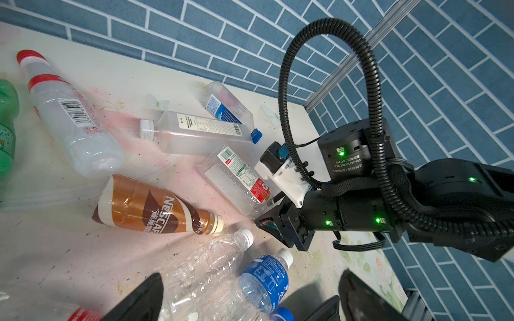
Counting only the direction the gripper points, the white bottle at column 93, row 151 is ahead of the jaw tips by 15.1 centimeters.
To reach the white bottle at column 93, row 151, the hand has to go left.
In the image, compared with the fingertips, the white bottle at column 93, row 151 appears higher.
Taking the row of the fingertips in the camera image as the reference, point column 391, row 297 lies below it.
